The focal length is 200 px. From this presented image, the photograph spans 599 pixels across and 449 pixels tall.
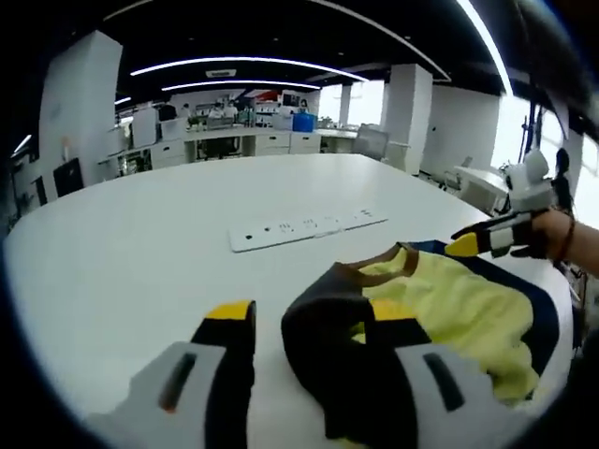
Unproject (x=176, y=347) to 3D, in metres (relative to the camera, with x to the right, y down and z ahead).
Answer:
(-0.054, 0.052, 0.054)

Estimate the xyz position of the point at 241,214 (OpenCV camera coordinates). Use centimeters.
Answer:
(-12.4, -0.9, 35.0)

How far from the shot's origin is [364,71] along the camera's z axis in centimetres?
433.0

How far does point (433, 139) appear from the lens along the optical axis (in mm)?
3935

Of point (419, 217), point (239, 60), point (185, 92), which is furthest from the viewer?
point (185, 92)

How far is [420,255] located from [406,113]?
435.1 centimetres

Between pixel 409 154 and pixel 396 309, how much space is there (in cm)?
444.6

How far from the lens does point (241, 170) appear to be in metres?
0.603

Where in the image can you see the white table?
(122,252)

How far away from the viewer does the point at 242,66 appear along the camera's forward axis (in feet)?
13.783

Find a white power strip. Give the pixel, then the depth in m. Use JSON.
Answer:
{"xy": [304, 226], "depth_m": 0.330}

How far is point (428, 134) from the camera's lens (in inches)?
158.94

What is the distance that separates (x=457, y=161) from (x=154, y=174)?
5172 millimetres

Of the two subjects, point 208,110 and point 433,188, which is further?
point 208,110

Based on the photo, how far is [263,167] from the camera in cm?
64.0

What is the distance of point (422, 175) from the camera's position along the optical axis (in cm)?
415.6

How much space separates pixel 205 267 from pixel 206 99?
6.638 metres

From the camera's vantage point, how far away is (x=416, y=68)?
9.066ft

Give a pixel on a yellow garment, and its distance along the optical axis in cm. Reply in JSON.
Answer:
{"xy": [449, 313], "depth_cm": 13.3}
